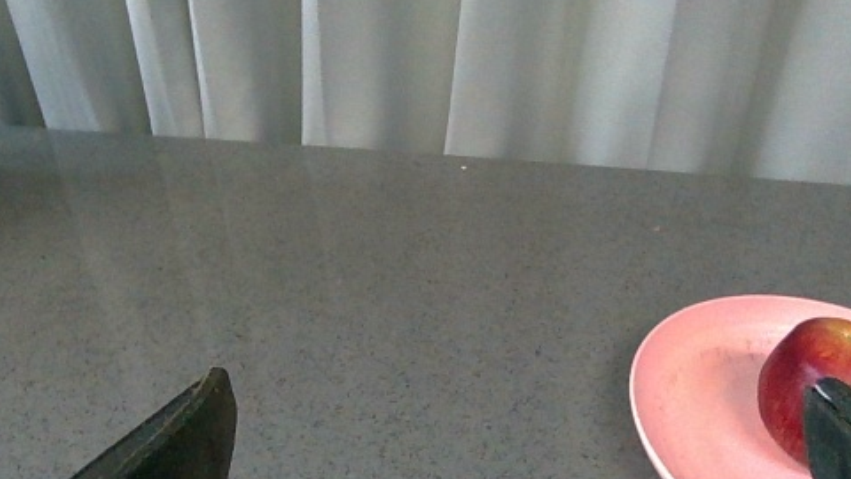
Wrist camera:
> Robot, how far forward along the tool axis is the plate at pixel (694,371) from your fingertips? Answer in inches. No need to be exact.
Around 11 inches
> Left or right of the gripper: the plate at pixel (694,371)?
Right
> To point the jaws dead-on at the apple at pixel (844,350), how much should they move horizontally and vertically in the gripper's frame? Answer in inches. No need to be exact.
Right: 8 inches and down: 6 inches
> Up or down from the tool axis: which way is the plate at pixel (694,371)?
Down
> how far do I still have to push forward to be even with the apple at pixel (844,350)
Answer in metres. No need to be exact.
Around 0.21 metres
